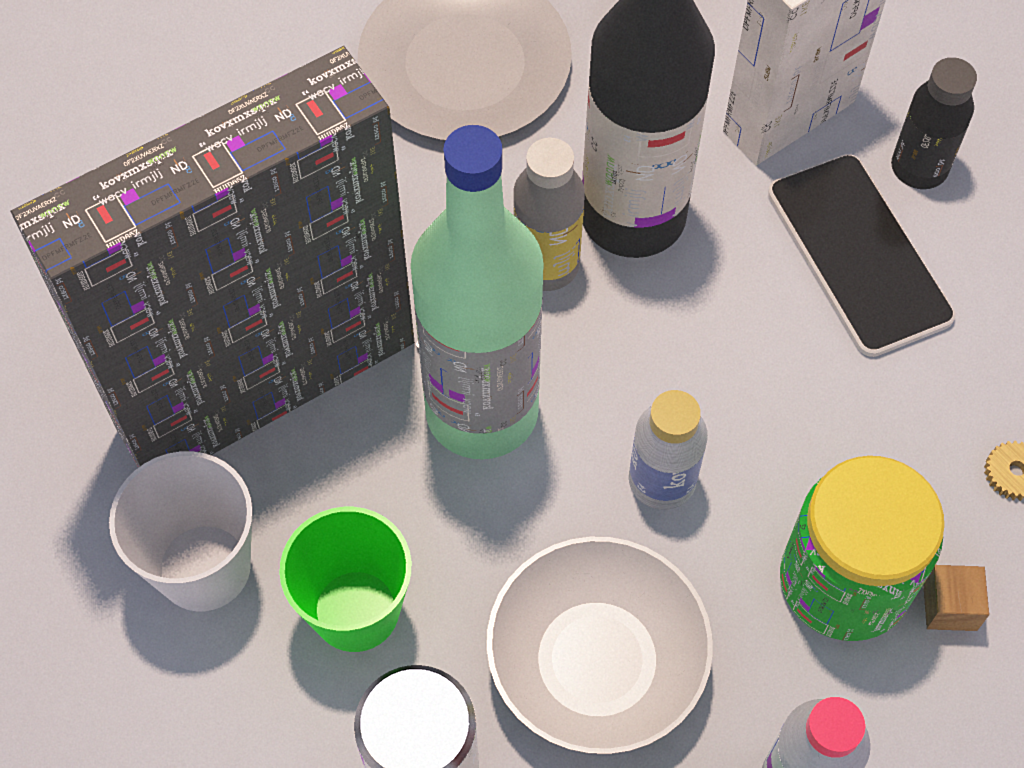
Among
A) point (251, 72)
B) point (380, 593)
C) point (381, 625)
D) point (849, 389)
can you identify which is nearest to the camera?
point (381, 625)

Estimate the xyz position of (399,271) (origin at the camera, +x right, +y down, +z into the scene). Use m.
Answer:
(-0.071, -0.071, 1.063)

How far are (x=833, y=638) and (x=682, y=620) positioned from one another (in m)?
0.10

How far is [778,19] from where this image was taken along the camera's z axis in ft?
3.56

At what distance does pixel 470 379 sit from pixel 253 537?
191 millimetres

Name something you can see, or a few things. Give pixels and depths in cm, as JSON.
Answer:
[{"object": "jar", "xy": [862, 548], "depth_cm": 97.1}, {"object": "phone", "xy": [861, 255], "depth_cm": 117.7}]

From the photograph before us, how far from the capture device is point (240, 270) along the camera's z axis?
37.74 inches

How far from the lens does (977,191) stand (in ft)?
3.97

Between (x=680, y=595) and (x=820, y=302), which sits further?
(x=820, y=302)

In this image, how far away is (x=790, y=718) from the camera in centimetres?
94.6

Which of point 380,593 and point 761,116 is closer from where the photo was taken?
point 380,593

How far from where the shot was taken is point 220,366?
103.1 cm

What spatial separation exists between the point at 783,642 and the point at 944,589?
104 mm

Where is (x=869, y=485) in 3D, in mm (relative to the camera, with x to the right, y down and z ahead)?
(209, 59, 989)

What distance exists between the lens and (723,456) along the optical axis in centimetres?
111.7

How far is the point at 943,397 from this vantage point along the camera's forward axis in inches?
44.74

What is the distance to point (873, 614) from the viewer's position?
1009mm

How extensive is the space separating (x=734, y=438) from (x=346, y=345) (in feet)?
0.86
